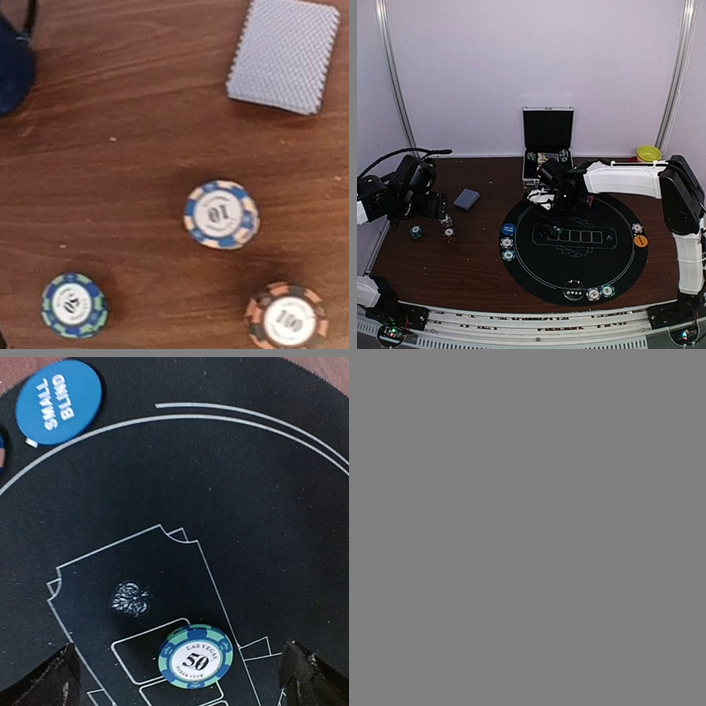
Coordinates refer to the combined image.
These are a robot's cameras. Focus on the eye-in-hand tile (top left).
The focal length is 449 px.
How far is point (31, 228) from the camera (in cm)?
31.3
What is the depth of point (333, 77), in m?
0.307
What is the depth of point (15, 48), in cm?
33.1
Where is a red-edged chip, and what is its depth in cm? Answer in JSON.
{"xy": [285, 320], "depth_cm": 21.7}
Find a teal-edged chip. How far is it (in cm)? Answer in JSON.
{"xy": [72, 304], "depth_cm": 26.1}
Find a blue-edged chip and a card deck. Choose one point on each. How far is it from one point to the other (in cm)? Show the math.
Blue-edged chip: at (219, 215), depth ≈ 26.1 cm
Card deck: at (282, 52), depth ≈ 30.3 cm
Difference in the image plane ≈ 11.4 cm
Depth difference = 30.3 − 26.1 = 4.2 cm
Distance = √(difference in the image plane² + depth difference²) = √(11.4² + 4.2²) = 12.1 cm
